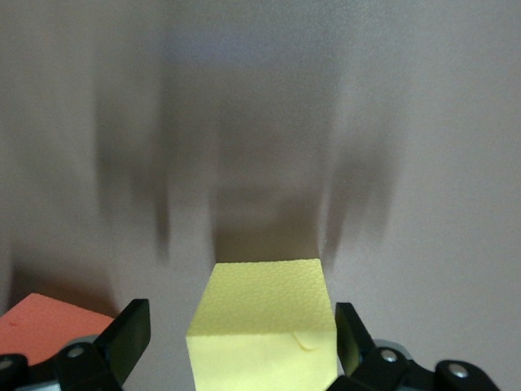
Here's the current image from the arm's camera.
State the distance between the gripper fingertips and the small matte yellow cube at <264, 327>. 4.2 centimetres
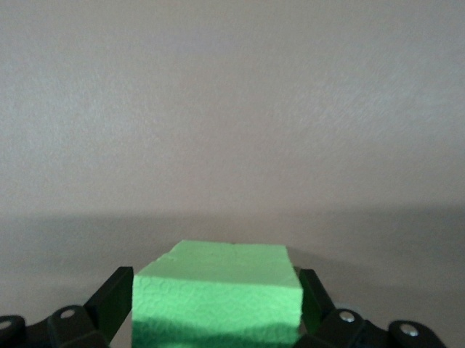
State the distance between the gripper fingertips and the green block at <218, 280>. 6.8 centimetres
